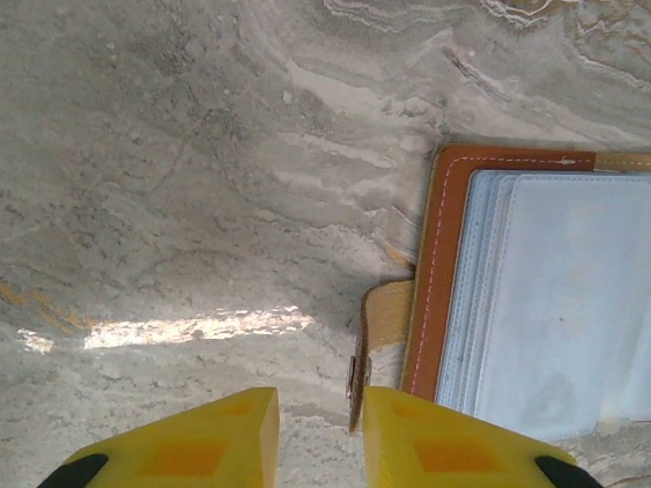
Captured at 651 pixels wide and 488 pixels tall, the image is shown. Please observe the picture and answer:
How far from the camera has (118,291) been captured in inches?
4.50

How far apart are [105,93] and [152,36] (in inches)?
0.64

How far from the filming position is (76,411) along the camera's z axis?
12.1cm

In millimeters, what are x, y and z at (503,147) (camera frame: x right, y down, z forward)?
(53, -29, 135)

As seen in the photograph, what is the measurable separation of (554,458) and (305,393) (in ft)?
0.294

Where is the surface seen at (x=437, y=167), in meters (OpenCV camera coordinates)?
(0.031, -0.021, 0.127)

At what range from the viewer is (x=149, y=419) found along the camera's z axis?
12.8cm

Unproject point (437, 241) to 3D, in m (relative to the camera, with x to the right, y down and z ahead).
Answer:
(0.033, -0.001, 0.134)

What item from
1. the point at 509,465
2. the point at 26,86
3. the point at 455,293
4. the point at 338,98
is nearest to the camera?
the point at 509,465

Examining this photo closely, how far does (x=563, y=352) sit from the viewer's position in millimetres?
155

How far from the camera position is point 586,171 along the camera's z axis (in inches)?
5.56

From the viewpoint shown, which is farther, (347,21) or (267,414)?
(347,21)

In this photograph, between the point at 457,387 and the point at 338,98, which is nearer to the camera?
the point at 338,98

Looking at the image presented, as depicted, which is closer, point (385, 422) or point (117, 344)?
point (385, 422)

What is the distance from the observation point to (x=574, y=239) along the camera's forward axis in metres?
0.141

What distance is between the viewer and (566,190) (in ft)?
0.437

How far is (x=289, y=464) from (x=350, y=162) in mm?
100

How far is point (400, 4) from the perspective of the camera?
114 millimetres

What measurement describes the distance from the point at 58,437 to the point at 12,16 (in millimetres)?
105

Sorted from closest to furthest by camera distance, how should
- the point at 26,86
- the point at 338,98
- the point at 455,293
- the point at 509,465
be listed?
the point at 509,465
the point at 26,86
the point at 338,98
the point at 455,293

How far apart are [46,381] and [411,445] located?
9.8cm

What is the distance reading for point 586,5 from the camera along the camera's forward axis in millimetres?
131

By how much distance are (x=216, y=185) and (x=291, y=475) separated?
0.101m
